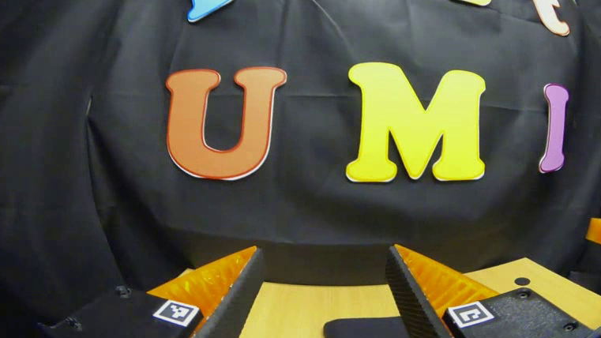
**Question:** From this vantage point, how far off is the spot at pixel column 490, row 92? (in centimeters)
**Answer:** 48.3 cm

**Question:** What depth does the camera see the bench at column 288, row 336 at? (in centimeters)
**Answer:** 43.3 cm

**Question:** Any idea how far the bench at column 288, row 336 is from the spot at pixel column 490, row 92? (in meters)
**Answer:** 0.813 m

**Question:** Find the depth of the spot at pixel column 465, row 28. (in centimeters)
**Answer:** 47.4 cm

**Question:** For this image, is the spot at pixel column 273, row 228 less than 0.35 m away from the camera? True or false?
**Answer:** false

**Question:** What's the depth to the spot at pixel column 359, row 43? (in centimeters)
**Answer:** 51.5 cm

